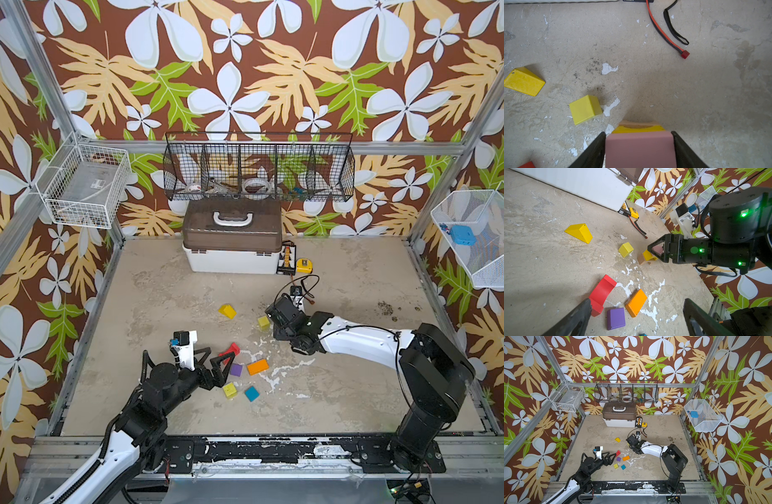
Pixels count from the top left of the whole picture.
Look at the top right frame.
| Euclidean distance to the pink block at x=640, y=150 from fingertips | 1.5 centimetres |
